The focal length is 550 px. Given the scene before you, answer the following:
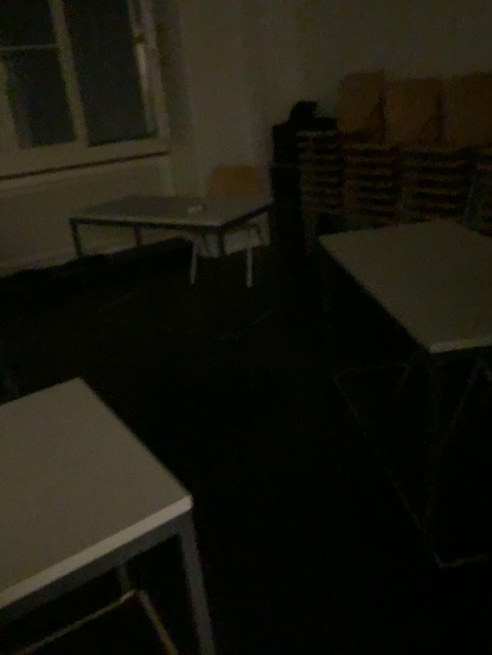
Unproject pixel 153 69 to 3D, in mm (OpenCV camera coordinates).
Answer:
(-757, -2090, 4590)

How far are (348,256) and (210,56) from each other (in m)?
3.01

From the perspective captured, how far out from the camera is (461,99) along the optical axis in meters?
3.57

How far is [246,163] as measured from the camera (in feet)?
15.8

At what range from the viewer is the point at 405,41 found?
391cm

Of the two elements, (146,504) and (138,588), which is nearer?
(146,504)

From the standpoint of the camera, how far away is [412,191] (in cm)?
358

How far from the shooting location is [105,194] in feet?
15.4

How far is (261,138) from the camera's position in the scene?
491cm

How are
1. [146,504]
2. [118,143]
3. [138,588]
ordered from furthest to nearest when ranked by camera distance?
[118,143] → [138,588] → [146,504]

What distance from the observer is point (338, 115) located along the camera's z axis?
454cm

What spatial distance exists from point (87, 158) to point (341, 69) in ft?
7.27

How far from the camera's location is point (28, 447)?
1153 millimetres

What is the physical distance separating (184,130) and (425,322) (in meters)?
3.66

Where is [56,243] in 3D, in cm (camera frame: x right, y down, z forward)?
(-157, -64, 459)

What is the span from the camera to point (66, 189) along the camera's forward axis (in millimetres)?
4559

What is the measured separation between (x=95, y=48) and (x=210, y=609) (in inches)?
170

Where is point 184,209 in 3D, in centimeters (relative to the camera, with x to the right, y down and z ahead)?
(-38, -70, 347)

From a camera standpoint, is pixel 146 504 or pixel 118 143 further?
pixel 118 143

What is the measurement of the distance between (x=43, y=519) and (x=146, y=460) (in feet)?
0.70

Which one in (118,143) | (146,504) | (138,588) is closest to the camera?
(146,504)

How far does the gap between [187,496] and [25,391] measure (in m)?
2.26
